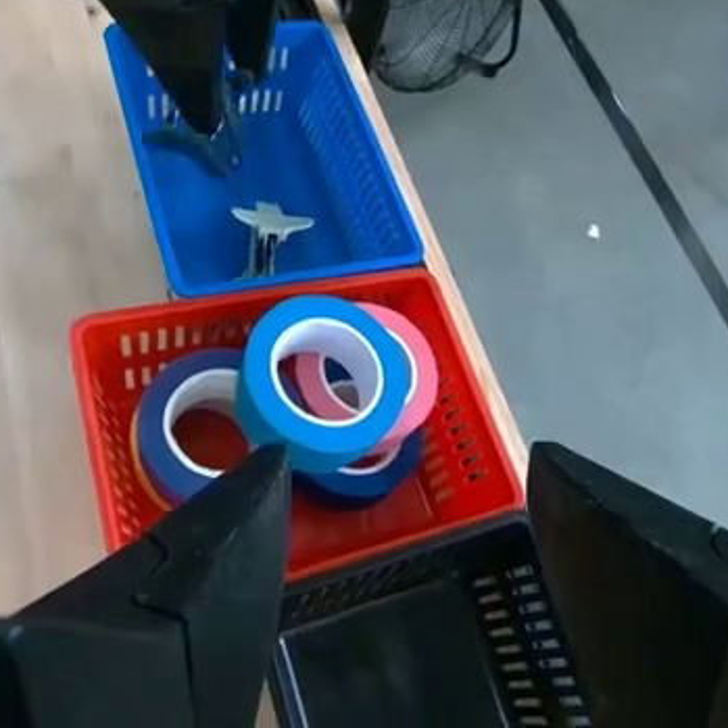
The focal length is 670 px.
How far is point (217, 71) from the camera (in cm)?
26.7
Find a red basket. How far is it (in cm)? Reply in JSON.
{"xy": [464, 487], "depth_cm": 28.7}
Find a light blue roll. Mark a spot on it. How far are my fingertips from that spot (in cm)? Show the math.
Where the fingertips would meet: at (420, 467), depth ≈ 10.9 cm
Light blue roll: at (322, 324), depth ≈ 25.2 cm
Ahead = object depth - fingertip depth = 25.2 - 10.9 = 14.3 cm
Right of the fingertips ≈ -2.3 cm
Down from the fingertips ≈ -2.9 cm
Total distance = √(ahead² + right² + down²) = √(14.3² + (-2.3)² + (-2.9)²) = 14.8 cm
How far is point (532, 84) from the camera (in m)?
1.872
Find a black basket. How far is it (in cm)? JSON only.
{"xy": [422, 643], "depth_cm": 27.7}
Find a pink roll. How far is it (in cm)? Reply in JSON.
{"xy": [418, 401], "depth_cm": 27.4}
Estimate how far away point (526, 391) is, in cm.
140.5
